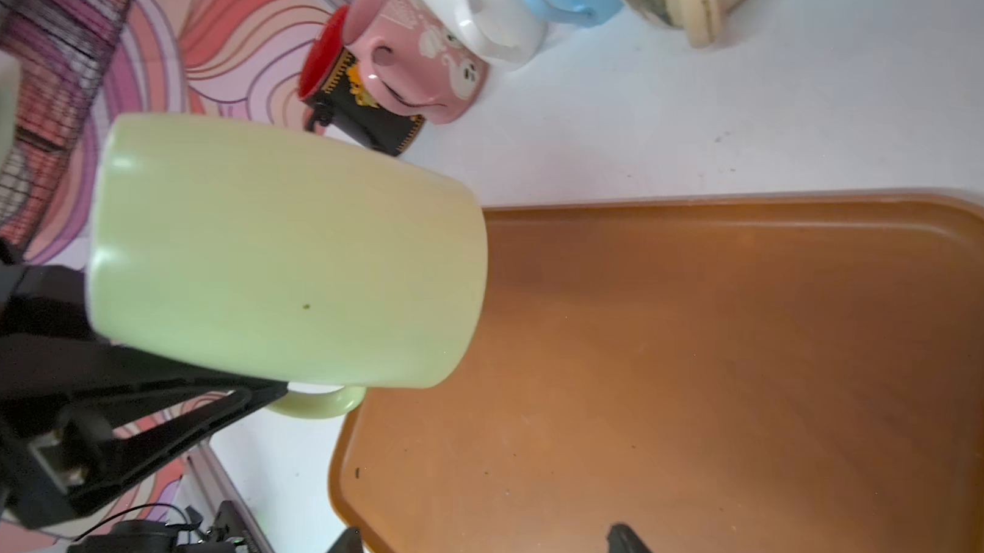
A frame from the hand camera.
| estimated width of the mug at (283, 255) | 7.5 cm. |
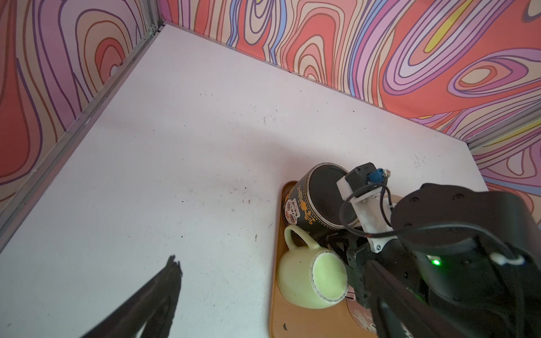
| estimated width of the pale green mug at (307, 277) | 10.9 cm. |
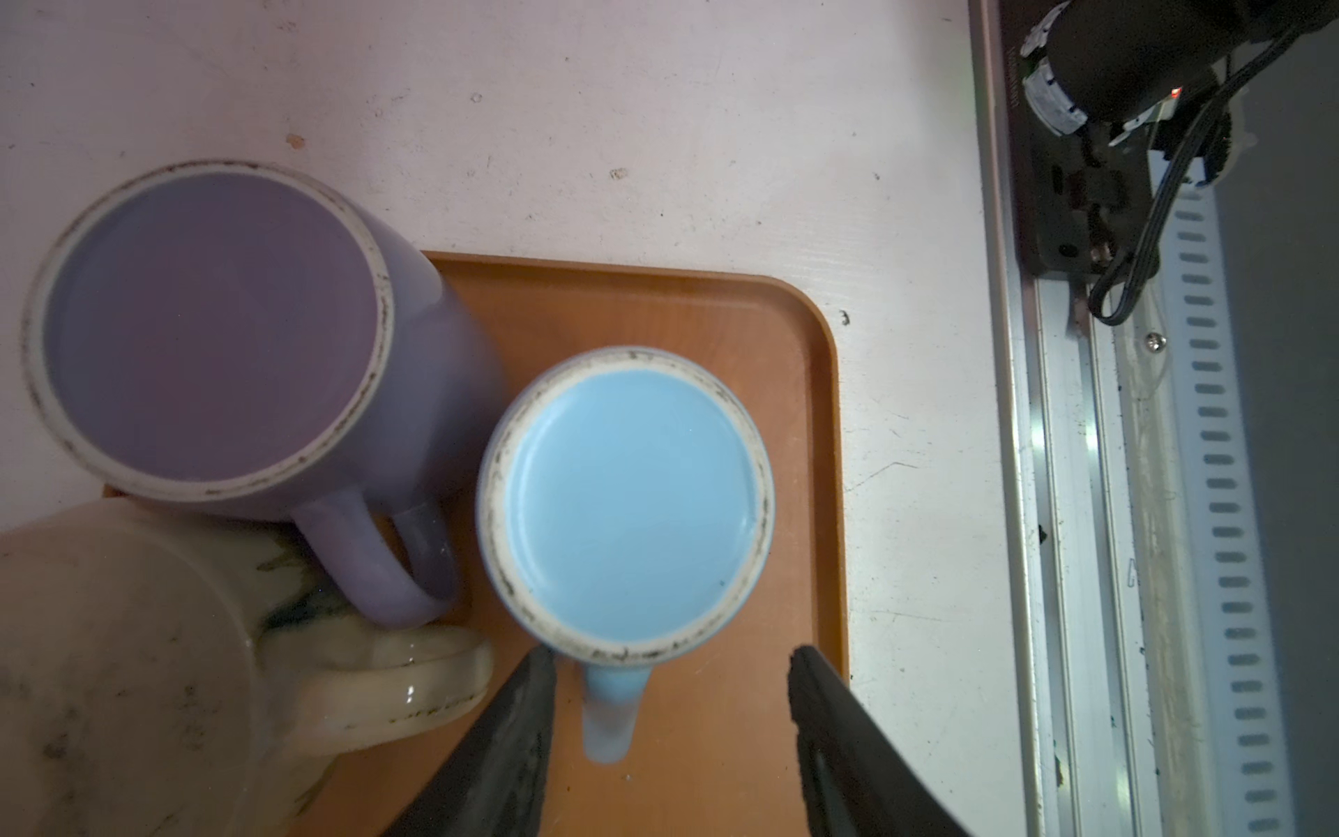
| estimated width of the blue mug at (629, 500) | 5.7 cm. |
